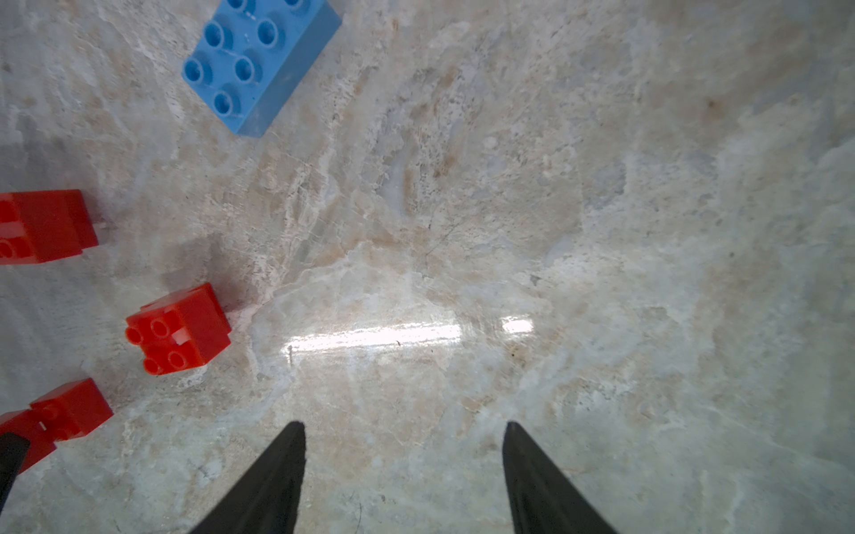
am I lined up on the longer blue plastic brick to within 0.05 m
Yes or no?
No.
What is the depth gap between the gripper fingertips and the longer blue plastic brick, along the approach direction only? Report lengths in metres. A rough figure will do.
0.08
